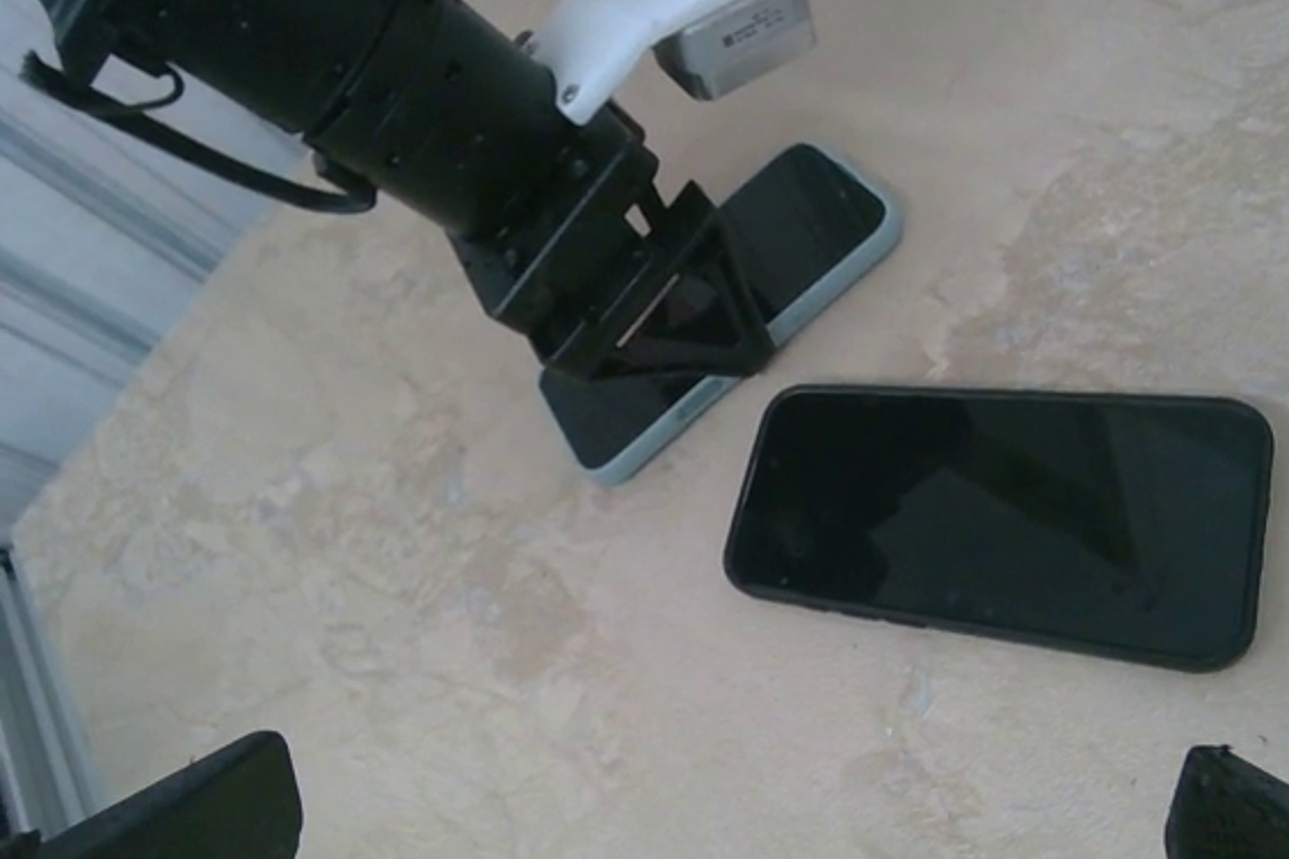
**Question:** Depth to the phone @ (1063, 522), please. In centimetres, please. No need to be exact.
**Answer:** 25

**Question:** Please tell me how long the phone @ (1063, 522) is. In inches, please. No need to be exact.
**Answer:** 6

